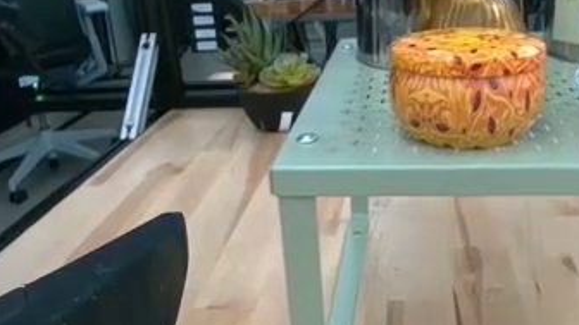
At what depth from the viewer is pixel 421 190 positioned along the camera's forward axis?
0.659ft

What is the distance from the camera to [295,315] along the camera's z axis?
24.3cm

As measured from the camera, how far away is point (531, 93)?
0.628 feet

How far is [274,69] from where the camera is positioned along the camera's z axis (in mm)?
651

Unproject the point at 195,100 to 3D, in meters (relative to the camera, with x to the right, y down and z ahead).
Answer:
(-0.125, -0.085, 0.781)

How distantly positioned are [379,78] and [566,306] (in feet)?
0.62

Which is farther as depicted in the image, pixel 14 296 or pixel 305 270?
pixel 305 270

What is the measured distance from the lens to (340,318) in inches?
13.86

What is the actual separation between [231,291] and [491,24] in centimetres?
25.0

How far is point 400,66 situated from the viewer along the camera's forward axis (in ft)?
0.68

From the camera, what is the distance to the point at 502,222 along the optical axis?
43.0cm

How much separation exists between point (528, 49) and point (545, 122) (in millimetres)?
47

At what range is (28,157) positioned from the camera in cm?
251.6

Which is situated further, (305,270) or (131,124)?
(131,124)

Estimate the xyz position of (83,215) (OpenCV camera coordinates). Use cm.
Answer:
(-18.2, 4.8, 52.6)

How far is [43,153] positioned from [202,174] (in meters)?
2.21

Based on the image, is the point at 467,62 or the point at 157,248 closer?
the point at 157,248
